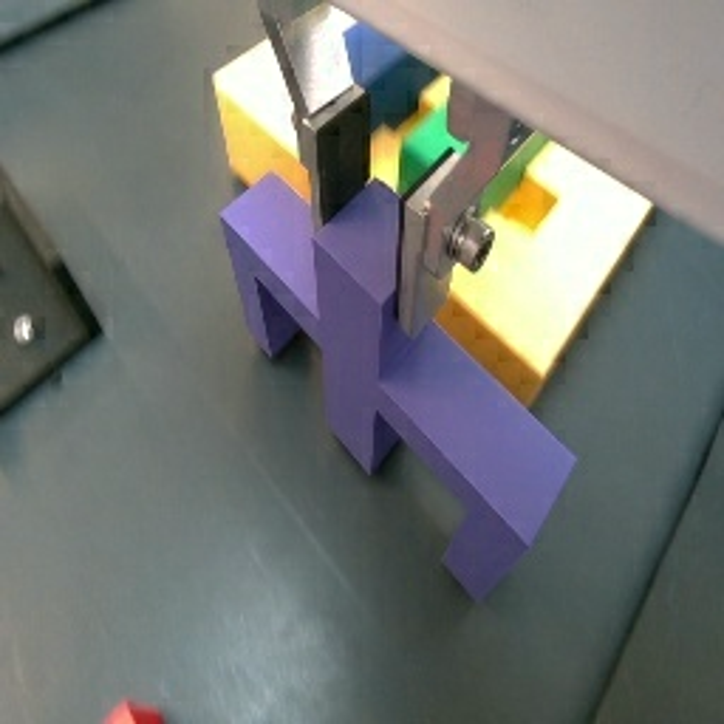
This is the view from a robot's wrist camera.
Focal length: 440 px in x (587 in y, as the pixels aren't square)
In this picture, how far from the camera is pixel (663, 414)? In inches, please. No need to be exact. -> roughly 9 in
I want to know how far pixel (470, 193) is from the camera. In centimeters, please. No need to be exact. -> roughly 11 cm
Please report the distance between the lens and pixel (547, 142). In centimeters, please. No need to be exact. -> roughly 25 cm
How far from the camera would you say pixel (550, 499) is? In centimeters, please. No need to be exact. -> roughly 15 cm
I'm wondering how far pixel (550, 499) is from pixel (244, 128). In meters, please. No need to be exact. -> roughly 0.23 m
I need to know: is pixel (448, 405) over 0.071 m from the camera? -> yep
